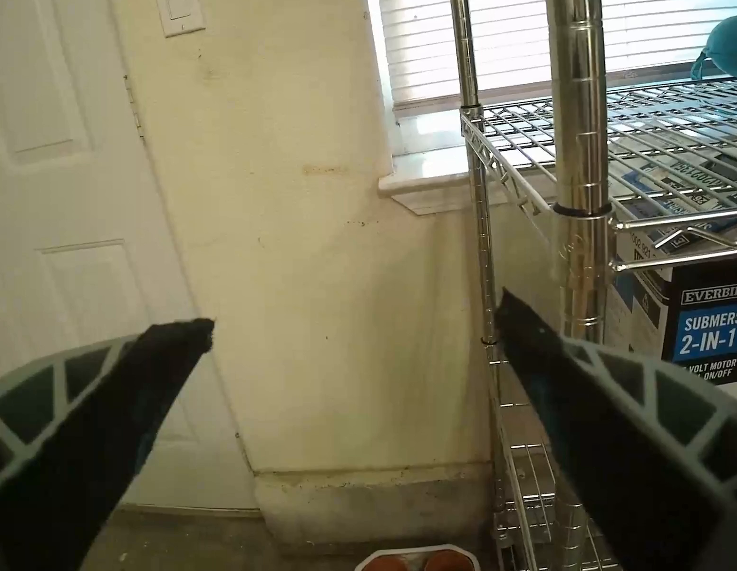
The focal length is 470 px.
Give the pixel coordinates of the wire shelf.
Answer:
(572, 72)

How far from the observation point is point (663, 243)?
11.62 inches

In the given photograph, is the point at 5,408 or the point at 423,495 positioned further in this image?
the point at 423,495

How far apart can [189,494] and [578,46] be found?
1332 millimetres

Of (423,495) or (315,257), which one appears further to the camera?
(423,495)

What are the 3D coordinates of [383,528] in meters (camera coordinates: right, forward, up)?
(0.035, 1.072, -0.551)

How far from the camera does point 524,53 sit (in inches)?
27.76

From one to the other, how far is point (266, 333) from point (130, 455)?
82.8cm

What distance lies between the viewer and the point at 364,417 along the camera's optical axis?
3.190ft

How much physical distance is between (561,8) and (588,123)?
0.178 feet

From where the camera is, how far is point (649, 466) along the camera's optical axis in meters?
0.07

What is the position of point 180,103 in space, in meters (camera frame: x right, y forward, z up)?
(-0.307, 0.700, 0.291)

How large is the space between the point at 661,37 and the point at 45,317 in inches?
52.99

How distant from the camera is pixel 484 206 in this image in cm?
66.9

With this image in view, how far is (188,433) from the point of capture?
109.3 cm

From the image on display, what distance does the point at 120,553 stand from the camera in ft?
3.73

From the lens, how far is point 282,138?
714 millimetres

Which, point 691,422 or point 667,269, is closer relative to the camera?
point 691,422
